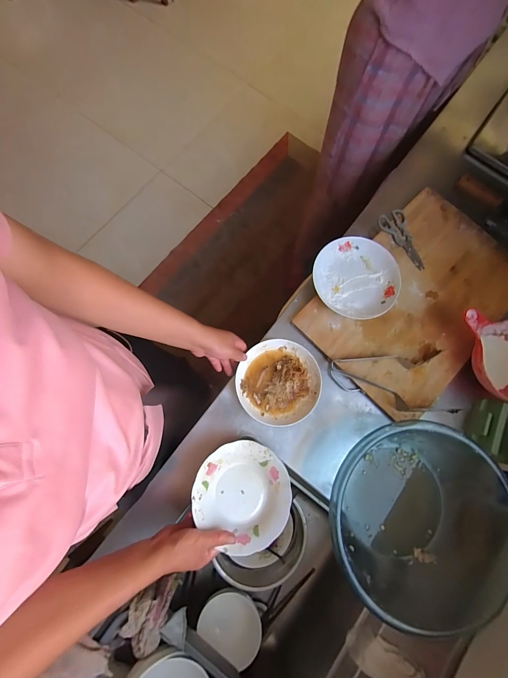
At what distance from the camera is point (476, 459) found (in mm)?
521

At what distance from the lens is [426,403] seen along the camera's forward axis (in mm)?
602

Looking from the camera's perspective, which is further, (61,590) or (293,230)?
(293,230)

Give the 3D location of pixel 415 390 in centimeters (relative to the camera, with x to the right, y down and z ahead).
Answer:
(33.8, 10.8, 60.6)

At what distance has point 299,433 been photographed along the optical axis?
1.971 ft

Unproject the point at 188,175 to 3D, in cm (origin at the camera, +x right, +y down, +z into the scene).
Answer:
(-43.3, -108.2, 191.3)

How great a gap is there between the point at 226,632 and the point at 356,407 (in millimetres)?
599

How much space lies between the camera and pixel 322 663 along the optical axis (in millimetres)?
615

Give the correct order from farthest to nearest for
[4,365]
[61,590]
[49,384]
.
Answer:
[61,590], [49,384], [4,365]

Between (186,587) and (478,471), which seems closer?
(478,471)

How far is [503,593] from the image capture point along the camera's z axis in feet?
1.569

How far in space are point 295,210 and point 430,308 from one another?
3.467 ft

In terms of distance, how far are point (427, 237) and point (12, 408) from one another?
808 millimetres

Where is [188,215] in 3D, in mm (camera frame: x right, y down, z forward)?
(-357, -672, 1576)

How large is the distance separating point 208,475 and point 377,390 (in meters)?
0.376

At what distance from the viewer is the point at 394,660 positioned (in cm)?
51.6

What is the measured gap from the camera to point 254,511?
527mm

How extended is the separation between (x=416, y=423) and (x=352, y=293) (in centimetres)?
28.8

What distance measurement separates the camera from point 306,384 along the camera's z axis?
0.610 m

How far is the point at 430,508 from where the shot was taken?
60.2cm

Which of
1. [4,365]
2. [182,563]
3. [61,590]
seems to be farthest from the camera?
[182,563]

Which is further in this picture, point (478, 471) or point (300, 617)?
point (300, 617)
